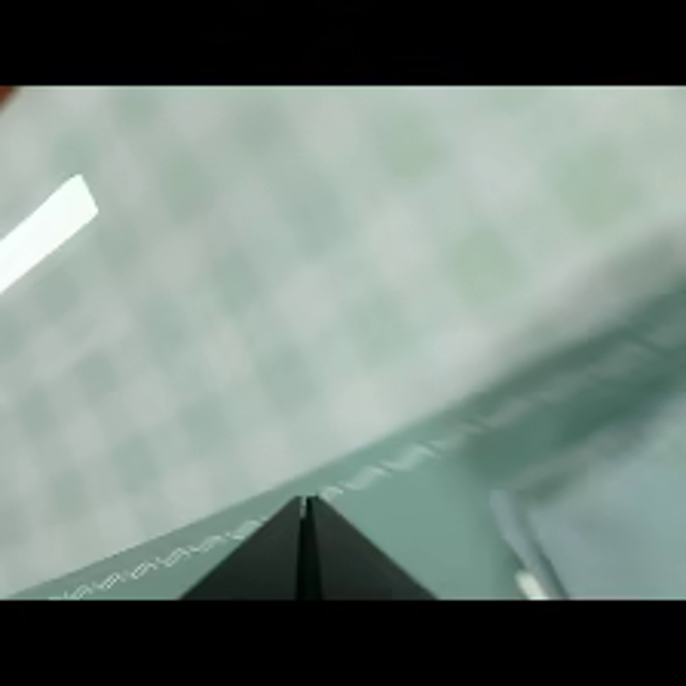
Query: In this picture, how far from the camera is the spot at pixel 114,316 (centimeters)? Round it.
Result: 58
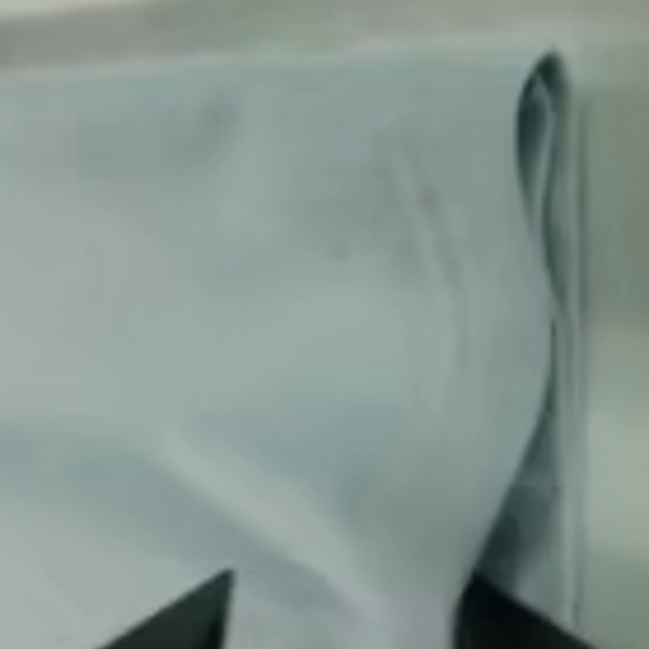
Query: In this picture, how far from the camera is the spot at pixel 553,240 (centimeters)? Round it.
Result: 18
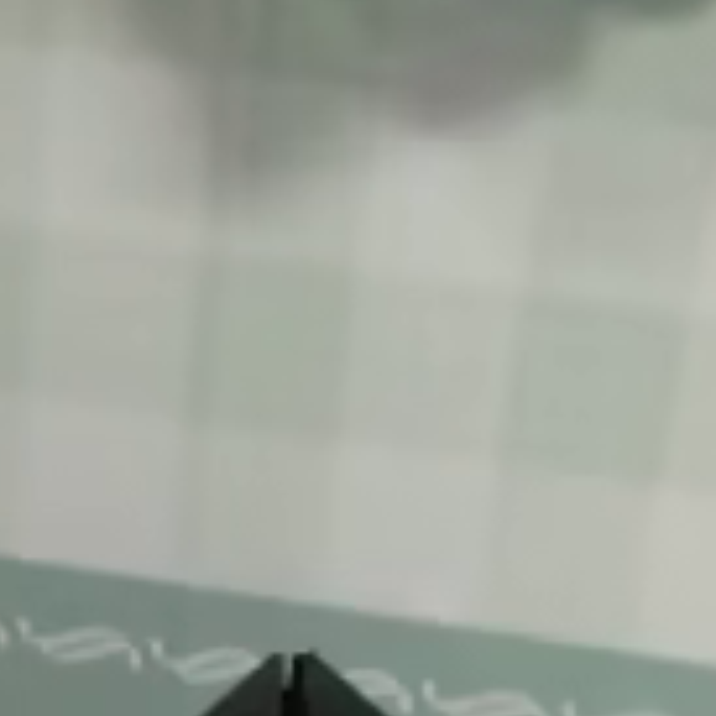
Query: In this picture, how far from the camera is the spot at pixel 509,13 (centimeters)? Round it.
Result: 30
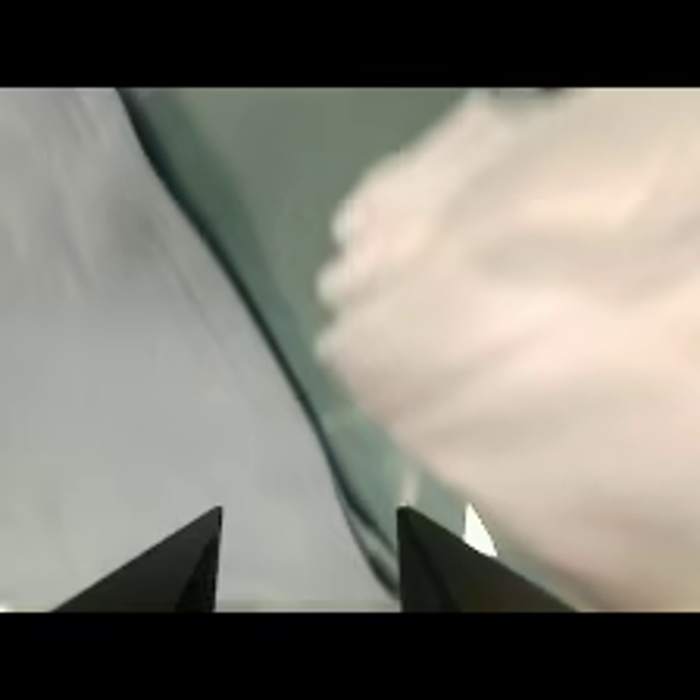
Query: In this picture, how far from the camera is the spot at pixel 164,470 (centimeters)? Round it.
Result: 29
